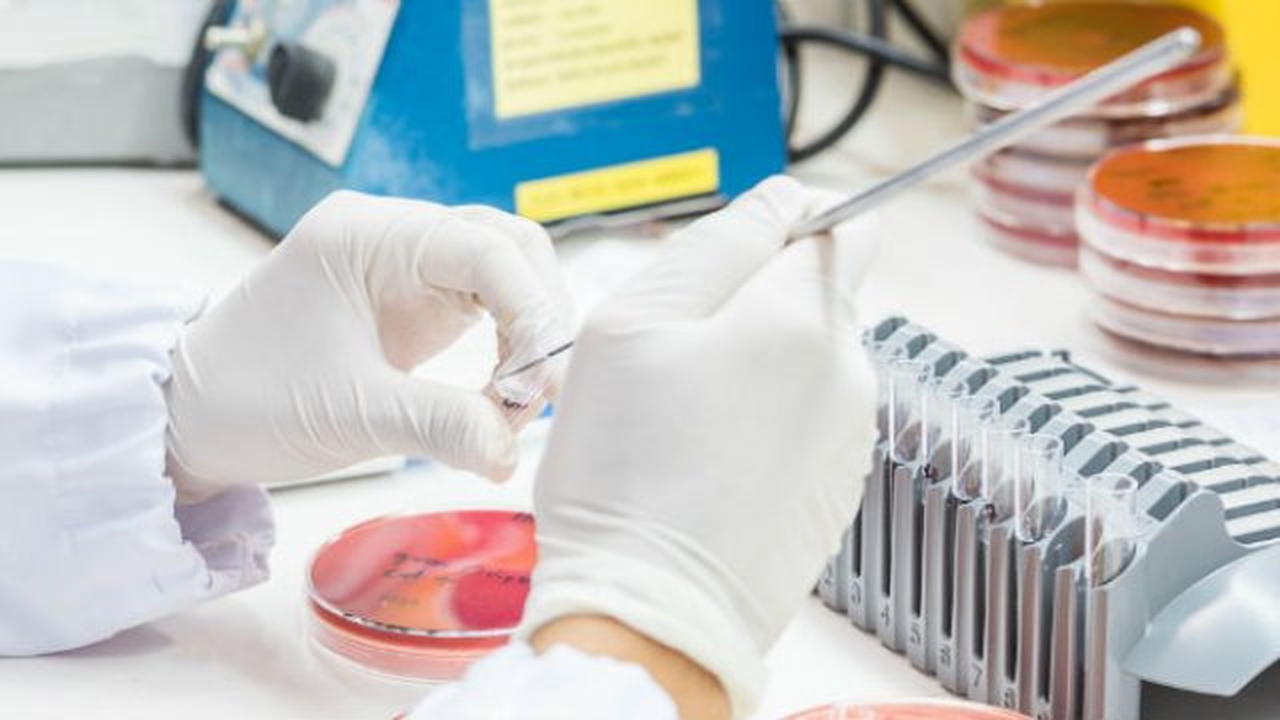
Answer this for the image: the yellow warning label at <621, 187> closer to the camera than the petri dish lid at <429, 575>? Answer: Nope
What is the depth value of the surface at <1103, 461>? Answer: 90.6 cm
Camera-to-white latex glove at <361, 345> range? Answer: 91.0 cm
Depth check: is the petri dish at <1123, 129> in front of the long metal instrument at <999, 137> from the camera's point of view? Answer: Nope
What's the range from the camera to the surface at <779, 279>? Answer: 82.1 cm
